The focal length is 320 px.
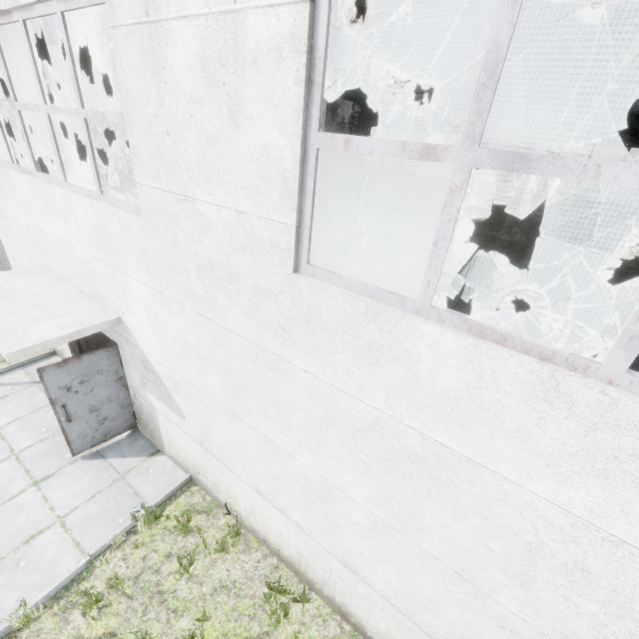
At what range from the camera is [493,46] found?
1602 millimetres

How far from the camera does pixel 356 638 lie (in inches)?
175

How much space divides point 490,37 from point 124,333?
239 inches

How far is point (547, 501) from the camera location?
2213 mm

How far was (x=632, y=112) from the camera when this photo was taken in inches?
468

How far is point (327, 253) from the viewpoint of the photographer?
1802 cm

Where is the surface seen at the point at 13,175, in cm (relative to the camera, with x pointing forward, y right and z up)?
(598, -573, 270)

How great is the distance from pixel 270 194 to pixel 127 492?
6.14 metres

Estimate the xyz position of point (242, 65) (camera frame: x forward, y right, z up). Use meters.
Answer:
(2.39, -0.58, 1.90)

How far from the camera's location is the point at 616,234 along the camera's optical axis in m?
13.4

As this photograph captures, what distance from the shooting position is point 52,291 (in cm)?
591

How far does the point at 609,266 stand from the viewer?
546 inches

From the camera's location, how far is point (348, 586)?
4.18 m

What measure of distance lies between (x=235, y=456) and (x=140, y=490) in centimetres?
260

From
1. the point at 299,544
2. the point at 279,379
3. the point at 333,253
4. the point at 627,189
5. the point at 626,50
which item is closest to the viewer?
the point at 279,379

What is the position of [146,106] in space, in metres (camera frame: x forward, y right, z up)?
(3.17, -1.72, 2.11)

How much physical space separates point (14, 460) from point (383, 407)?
297 inches

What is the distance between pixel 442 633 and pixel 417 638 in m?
0.49

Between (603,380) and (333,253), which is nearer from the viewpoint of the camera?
(603,380)

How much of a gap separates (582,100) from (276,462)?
1591cm

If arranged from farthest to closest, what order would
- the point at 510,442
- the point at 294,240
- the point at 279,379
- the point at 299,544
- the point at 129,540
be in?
the point at 129,540 → the point at 299,544 → the point at 279,379 → the point at 294,240 → the point at 510,442

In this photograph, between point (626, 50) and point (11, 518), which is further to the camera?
point (626, 50)
